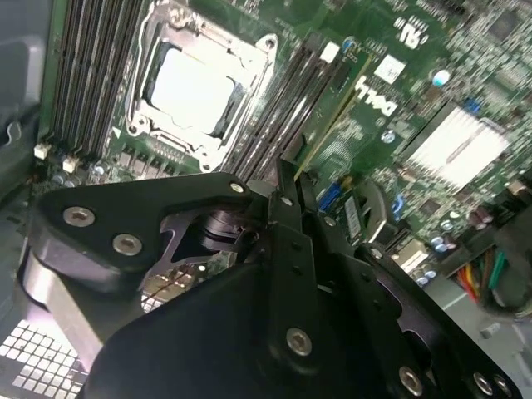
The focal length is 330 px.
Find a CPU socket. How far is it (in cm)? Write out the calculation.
Position in the image: (200, 79)
Endpoints: (174, 148), (215, 24)
Span in the image = √((215 − 174)² + (148 − 24)²) = 131 px
True span ≈ 8.4 cm
Distance from the camera = focal length × true span ÷ span in the image = 330 × 8.4 ÷ 131 = 21.2 cm
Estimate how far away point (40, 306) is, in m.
0.08
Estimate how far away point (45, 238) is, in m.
0.07
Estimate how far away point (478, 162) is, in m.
0.20
